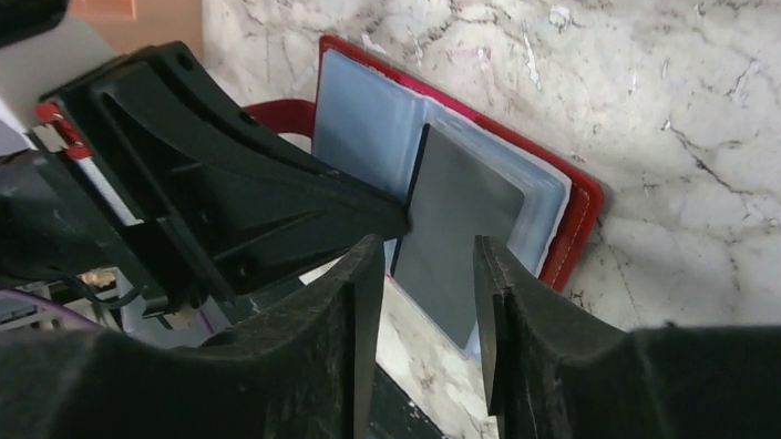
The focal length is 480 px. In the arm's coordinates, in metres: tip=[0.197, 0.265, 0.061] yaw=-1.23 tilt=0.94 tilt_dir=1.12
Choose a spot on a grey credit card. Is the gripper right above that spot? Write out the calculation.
Grey credit card: at (466, 203)
Spot straight below the gripper: (506, 214)
Offset right in the image: about -0.020 m
Offset up in the image: about 0.001 m
Image right, in the arm's axes = (cos(yaw), sin(yaw)) = (cos(-1.23), sin(-1.23)) = (0.334, -0.942)
Image up, in the arm's axes = (-sin(yaw), cos(yaw)) = (0.942, 0.334)
Move = offset right * image right + offset up * image up = -0.020 * (0.334, -0.942) + 0.001 * (0.942, 0.334) = (-0.006, 0.019) m
Goal = tip + move = (0.197, 0.265) + (-0.006, 0.019) = (0.191, 0.284) m
Length of the move = sqrt((-0.006)^2 + 0.019^2) = 0.01992 m
Lined up (within 0.02 m)? 0.01992 < 0.02, so yes
